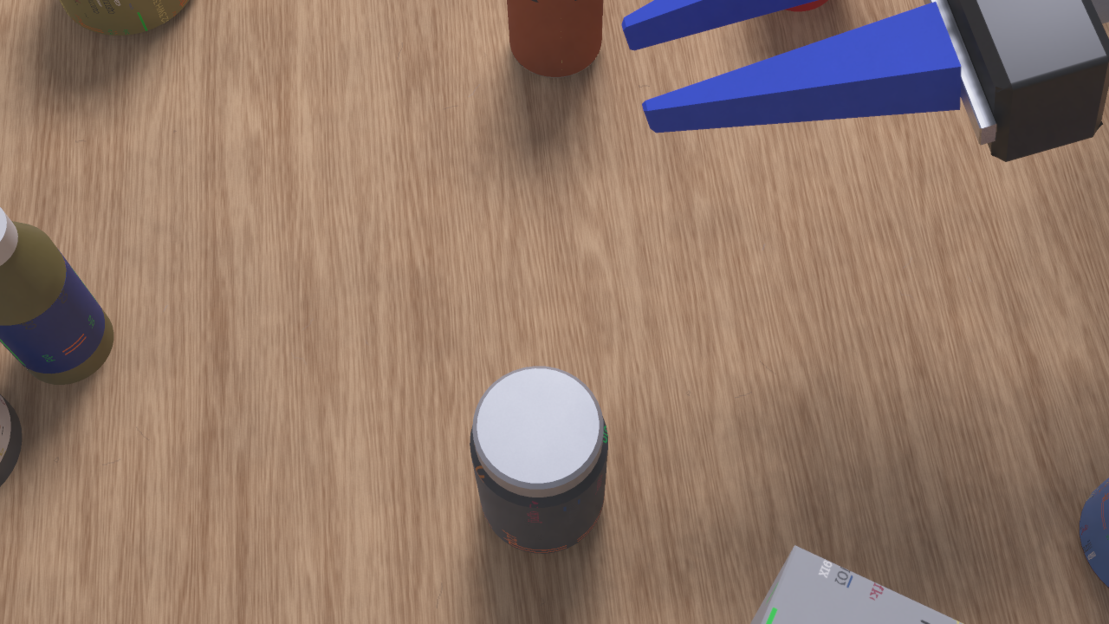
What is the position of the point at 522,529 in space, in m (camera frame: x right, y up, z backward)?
(-0.015, -0.098, -0.596)

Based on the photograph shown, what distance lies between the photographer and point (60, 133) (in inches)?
29.21

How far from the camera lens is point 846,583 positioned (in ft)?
1.11

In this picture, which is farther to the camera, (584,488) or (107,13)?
(107,13)

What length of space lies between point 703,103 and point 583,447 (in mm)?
157

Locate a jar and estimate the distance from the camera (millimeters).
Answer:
(540,458), 551 millimeters

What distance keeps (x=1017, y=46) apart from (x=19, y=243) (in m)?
0.43

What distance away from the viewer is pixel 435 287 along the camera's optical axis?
2.290ft

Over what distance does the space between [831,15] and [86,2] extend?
0.42 meters

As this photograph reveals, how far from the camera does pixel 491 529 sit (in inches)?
25.23

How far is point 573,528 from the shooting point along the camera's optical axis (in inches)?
23.83

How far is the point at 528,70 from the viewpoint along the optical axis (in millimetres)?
752

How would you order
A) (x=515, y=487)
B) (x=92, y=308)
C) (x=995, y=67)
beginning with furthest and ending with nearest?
(x=92, y=308) → (x=515, y=487) → (x=995, y=67)

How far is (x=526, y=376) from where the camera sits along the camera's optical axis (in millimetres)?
567

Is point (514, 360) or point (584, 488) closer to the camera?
point (584, 488)

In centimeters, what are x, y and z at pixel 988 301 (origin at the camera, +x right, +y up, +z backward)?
(22.7, 0.6, -69.1)

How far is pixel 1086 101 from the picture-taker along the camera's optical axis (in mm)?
449

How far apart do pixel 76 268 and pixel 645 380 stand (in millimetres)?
309
